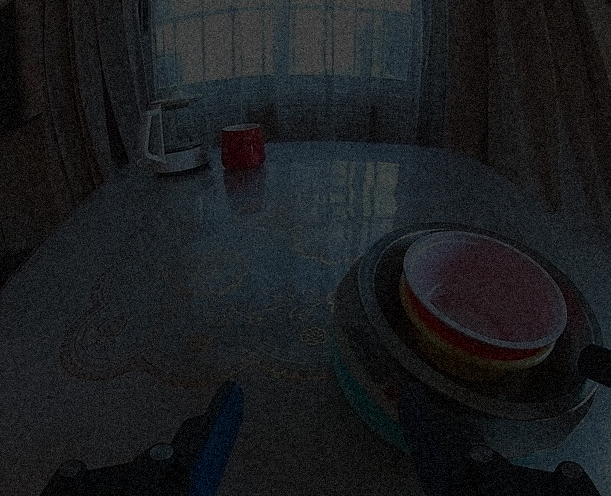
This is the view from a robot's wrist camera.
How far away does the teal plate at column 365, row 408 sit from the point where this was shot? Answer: That's 6.5 inches.
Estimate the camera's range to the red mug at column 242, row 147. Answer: About 24.2 inches from the camera.
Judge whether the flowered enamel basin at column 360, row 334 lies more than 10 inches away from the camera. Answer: no
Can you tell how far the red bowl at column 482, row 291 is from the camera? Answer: The camera is 8.9 inches from the red bowl at column 482, row 291.
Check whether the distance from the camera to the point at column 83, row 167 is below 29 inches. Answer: no
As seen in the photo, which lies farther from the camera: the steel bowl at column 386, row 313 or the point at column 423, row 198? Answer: Looks like the point at column 423, row 198.
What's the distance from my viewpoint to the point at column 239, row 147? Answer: Somewhere near 24.2 inches.
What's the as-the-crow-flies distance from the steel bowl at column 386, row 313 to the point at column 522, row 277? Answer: About 4.6 inches apart.
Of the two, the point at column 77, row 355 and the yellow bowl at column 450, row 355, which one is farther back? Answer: The farther one is the point at column 77, row 355.
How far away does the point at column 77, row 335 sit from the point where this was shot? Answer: 9.9 inches.
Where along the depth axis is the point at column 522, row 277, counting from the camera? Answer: Roughly 8.0 inches.
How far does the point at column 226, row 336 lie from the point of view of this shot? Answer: Depth: 10.0 inches.
